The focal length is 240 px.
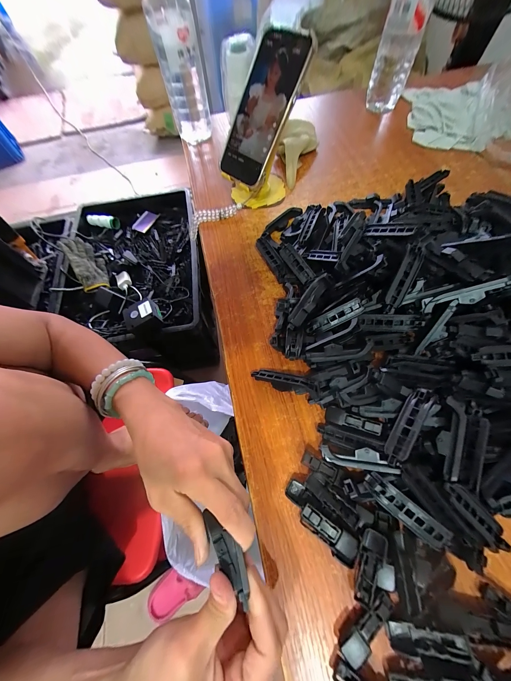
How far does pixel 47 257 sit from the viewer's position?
0.823 m

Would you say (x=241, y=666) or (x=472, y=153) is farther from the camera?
(x=472, y=153)

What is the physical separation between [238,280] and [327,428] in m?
0.220

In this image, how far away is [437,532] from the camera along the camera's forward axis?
0.192m

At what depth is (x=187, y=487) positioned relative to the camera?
0.164 m

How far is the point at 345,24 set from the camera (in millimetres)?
709

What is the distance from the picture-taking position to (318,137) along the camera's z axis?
47.0 centimetres

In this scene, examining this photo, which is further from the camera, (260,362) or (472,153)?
(472,153)

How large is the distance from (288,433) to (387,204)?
14.82 inches

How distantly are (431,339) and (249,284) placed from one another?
221 millimetres

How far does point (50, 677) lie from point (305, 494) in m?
0.225

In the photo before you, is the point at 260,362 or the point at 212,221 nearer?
the point at 260,362

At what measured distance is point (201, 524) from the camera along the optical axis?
176mm

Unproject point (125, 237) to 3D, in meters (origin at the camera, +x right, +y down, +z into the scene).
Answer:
(-0.475, -0.377, 0.876)

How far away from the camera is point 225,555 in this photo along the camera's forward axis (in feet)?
0.559

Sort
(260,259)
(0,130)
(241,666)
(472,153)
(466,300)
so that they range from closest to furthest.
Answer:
(241,666), (466,300), (260,259), (472,153), (0,130)

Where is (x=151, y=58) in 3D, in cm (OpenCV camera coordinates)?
(-54.2, -147.6, 125.0)

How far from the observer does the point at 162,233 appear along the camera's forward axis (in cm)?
85.7

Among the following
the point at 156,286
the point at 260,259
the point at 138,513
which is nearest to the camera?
the point at 260,259

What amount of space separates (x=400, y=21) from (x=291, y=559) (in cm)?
78.0

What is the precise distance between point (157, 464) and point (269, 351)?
162mm

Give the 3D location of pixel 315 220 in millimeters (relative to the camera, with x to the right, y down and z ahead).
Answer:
(85, -168, 336)

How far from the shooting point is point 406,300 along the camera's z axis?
0.256 metres
